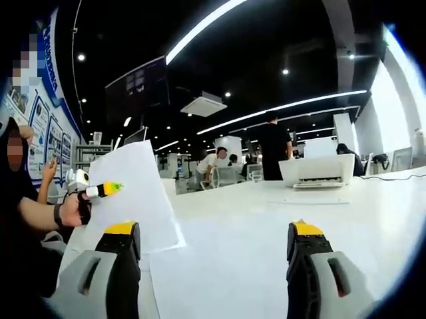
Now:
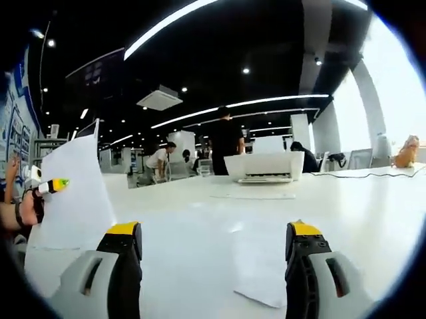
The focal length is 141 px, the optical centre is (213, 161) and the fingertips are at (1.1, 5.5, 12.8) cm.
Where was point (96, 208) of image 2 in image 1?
[154, 214]
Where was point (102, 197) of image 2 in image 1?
[160, 201]
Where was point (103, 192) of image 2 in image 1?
[162, 197]
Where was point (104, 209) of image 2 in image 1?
[163, 214]
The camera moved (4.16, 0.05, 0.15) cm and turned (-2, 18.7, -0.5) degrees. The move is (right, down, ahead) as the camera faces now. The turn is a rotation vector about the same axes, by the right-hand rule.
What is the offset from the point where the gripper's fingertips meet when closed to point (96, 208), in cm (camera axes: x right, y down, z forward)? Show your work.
Same point in image 1: (154, 214)
Lens distortion: too large to triangulate
Depth by eye ≈ 18.7 cm
Right of the camera ≈ -22.2 cm
Down from the camera ≈ 8.9 cm
Offset = (right, down, depth) − fingertips = (-22.2, 8.9, 18.7) − (1.1, 5.5, 12.8) = (-23.3, 3.4, 5.9) cm
Would the fingertips close on that exact spot? no
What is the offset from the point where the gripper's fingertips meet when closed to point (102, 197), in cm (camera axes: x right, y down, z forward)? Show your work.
Same point in image 1: (160, 201)
Lens distortion: too large to triangulate
Depth by eye ≈ 20.6 cm
Right of the camera ≈ -21.9 cm
Down from the camera ≈ 7.0 cm
Offset = (right, down, depth) − fingertips = (-21.9, 7.0, 20.6) − (1.1, 5.5, 12.8) = (-23.0, 1.5, 7.8) cm
Would the fingertips close on that exact spot? no
